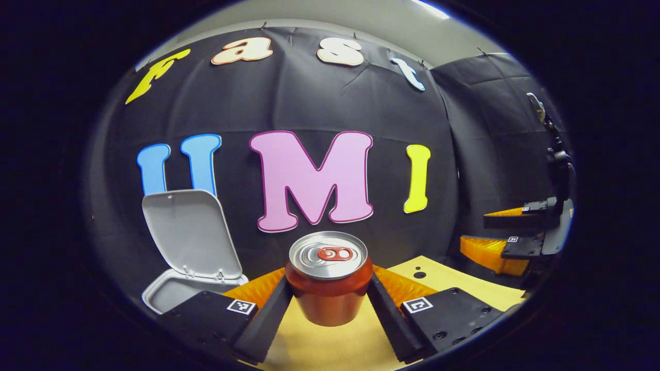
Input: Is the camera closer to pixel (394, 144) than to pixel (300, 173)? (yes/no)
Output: no
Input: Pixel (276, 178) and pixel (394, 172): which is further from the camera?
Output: pixel (394, 172)
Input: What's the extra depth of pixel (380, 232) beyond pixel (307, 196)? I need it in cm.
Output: 11.0 cm
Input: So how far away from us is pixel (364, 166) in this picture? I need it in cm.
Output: 49.2 cm
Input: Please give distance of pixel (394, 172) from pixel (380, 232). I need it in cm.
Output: 24.9 cm
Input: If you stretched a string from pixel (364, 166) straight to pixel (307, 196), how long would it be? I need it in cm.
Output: 20.3 cm
